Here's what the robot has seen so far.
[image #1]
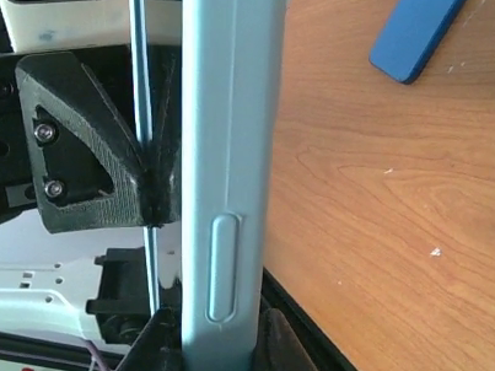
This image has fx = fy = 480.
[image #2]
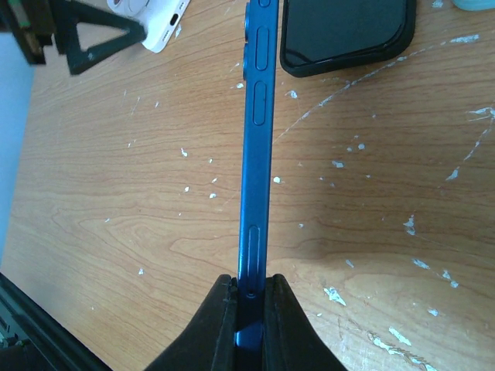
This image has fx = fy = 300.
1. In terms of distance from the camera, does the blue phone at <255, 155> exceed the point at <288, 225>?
No.
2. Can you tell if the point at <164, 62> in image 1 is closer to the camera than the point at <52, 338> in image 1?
Yes.
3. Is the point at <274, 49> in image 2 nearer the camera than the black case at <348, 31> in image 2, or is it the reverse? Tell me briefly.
I'd say the point at <274, 49> in image 2.
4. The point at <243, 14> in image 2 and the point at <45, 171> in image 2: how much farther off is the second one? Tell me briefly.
Around 21.6 cm deeper.
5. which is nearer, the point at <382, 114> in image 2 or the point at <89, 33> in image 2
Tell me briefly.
The point at <382, 114> in image 2.
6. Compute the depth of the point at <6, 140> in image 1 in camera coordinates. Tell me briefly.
Roughly 17.7 cm.
